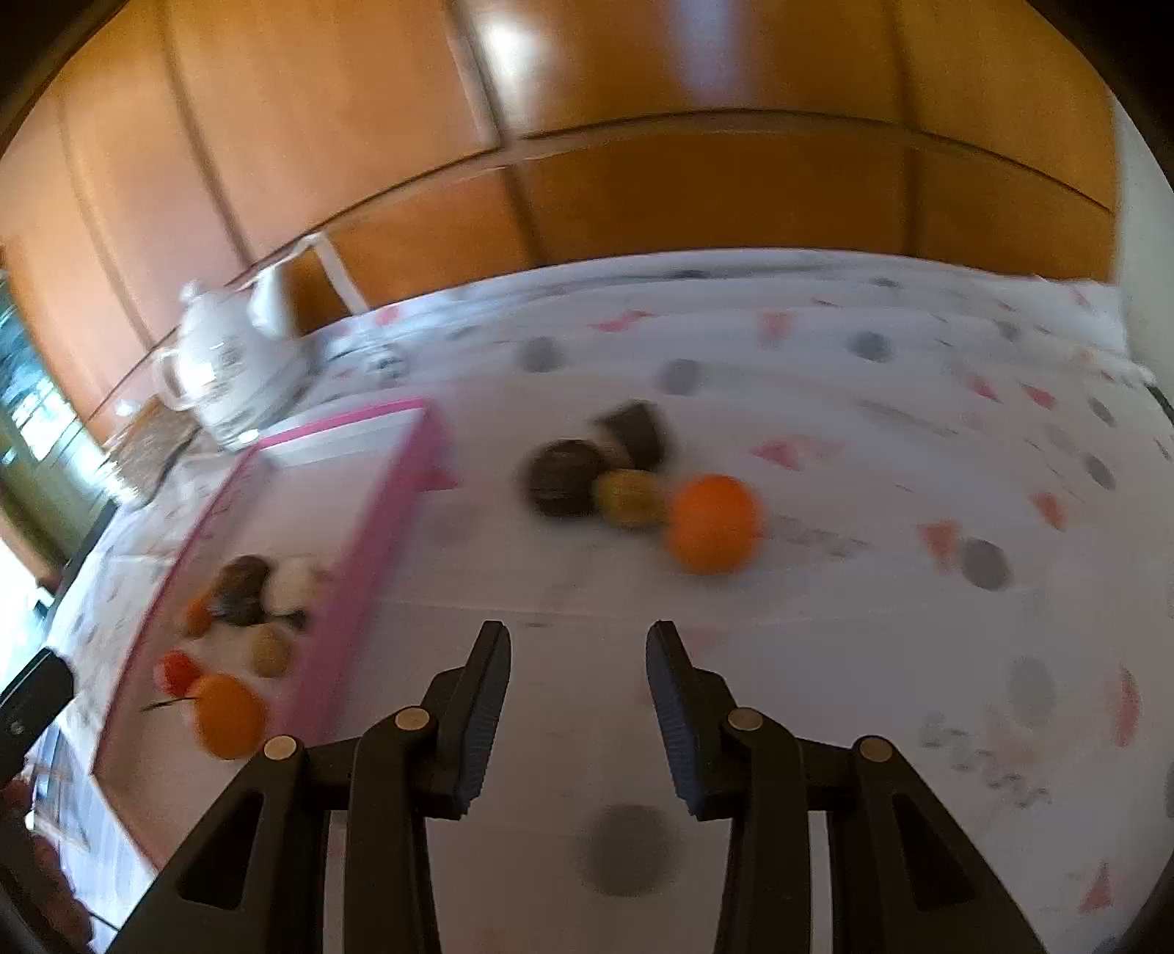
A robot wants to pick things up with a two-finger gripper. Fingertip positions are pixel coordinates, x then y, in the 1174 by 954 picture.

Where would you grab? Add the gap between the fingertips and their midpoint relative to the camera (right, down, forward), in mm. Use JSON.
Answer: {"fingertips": [[505, 499], [690, 456]], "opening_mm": 90, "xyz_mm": [9, -16, 211]}

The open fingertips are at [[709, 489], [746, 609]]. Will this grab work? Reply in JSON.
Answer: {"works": true}

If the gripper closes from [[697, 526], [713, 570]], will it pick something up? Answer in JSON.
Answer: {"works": false, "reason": "too_narrow"}

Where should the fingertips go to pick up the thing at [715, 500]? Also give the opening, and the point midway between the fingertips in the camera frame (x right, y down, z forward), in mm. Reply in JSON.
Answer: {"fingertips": [[642, 542], [781, 548]], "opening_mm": 56, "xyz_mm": [52, 13, 171]}

